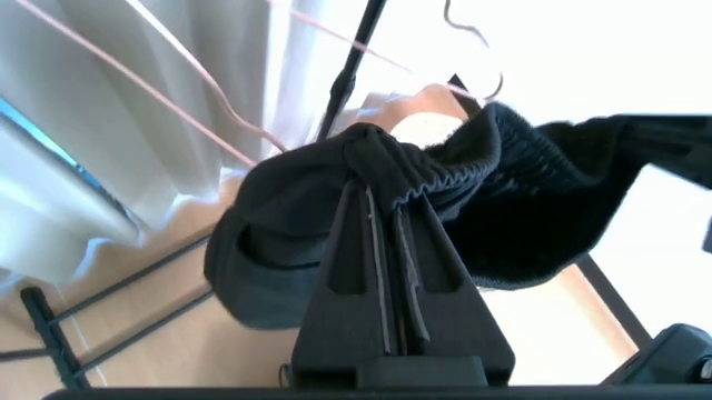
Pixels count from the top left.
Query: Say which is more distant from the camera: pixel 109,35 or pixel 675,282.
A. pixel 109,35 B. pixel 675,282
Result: B.
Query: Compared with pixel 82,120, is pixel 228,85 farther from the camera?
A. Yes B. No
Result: A.
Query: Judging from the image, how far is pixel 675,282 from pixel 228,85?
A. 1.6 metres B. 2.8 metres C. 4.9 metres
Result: A.
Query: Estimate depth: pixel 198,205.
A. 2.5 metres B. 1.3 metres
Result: B.
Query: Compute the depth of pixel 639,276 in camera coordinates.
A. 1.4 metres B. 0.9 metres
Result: A.
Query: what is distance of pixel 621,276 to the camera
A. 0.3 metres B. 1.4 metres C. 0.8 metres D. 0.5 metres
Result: B.
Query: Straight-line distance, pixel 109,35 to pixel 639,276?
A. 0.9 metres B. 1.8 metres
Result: B.
